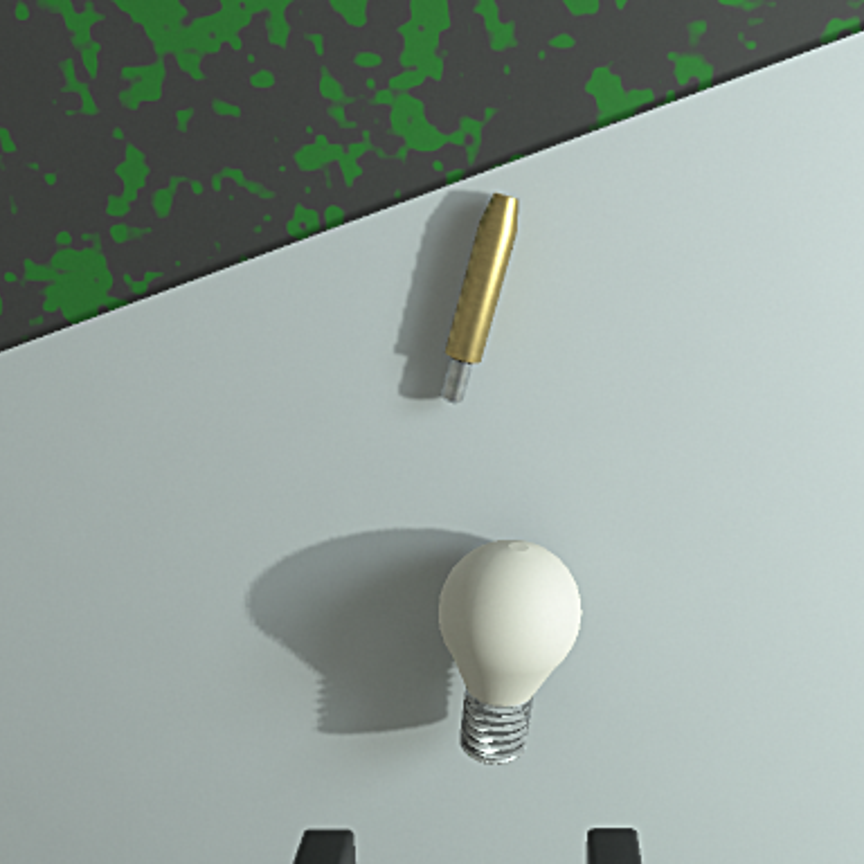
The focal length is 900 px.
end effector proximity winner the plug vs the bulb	the bulb
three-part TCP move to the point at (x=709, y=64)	right by 5 centimetres, up by 13 centimetres and forward by 9 centimetres
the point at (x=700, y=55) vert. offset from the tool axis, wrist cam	up by 13 centimetres
